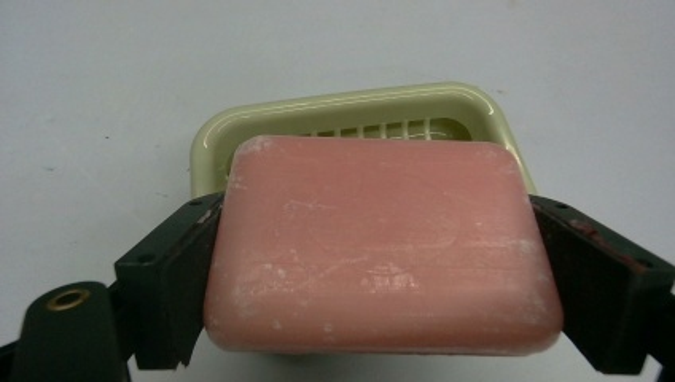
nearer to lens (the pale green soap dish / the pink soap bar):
The pink soap bar
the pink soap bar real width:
4.8 centimeters
